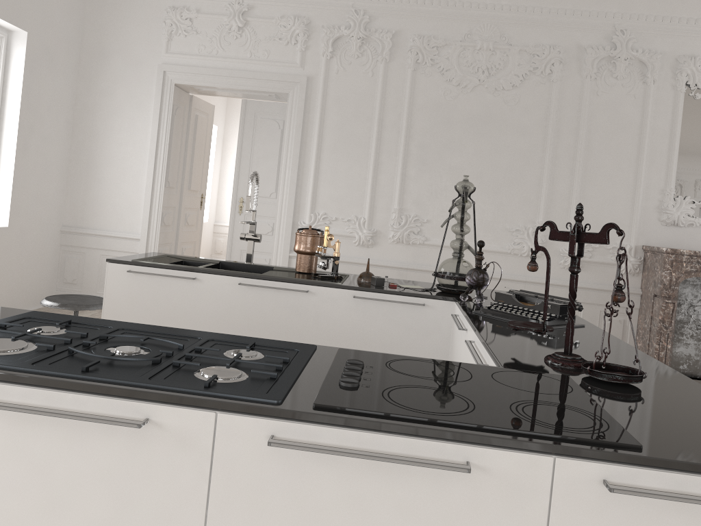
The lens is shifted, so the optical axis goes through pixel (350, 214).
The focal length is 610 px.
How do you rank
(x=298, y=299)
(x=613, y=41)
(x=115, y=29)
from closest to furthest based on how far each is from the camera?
(x=298, y=299), (x=613, y=41), (x=115, y=29)

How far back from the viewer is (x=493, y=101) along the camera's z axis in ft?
19.7

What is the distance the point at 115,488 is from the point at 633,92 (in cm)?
596

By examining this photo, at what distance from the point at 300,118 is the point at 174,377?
16.5 feet

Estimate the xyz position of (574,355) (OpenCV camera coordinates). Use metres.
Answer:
(0.67, 0.42, 1.81)

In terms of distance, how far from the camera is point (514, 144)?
5992 millimetres

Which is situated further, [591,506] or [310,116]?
[310,116]

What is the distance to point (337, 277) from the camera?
3.45m

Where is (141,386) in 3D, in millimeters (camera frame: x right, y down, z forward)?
(-414, 341, 1199)

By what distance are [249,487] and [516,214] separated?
17.1 ft

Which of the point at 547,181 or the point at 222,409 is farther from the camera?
the point at 547,181

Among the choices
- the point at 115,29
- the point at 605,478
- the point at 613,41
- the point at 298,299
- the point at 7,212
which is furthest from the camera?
the point at 115,29

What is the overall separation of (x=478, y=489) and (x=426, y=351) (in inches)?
80.7

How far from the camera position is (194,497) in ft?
3.79

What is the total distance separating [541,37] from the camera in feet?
19.6

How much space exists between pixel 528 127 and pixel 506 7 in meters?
1.20

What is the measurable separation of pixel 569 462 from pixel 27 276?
591 centimetres

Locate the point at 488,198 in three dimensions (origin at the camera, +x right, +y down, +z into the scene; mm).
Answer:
(1370, -162, 6012)

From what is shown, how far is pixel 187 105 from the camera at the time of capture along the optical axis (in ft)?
22.4

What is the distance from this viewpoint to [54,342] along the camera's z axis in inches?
57.6

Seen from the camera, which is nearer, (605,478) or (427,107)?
(605,478)

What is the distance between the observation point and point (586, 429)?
1.20 meters

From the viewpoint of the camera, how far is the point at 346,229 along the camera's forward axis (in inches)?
241
